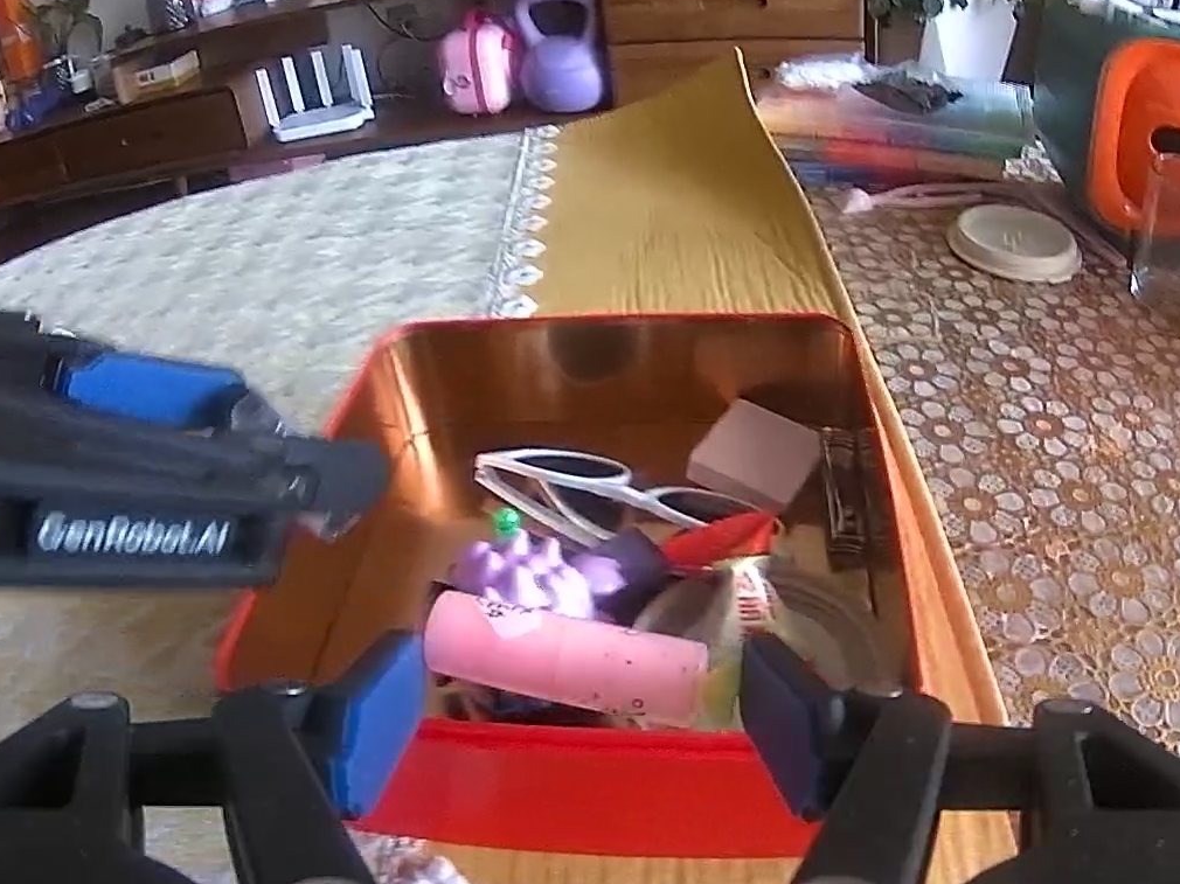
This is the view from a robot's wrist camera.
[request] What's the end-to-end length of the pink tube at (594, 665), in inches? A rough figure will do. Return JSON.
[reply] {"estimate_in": 2}
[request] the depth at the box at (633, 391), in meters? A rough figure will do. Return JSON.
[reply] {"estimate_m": 0.35}
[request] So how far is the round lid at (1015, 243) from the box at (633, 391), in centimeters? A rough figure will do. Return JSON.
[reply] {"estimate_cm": 27}
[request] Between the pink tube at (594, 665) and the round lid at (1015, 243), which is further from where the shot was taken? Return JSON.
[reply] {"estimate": "round lid"}
